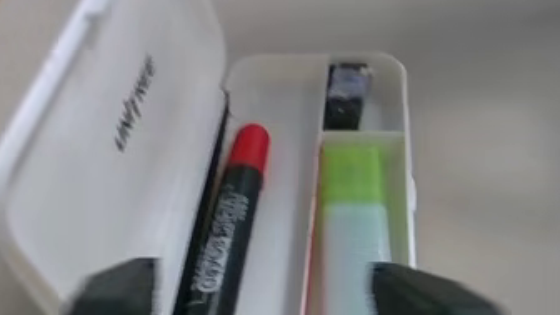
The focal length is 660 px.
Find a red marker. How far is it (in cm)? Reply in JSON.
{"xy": [220, 265], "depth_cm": 23.2}
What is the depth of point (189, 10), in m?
0.280
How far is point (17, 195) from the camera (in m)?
0.158
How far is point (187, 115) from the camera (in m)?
0.272
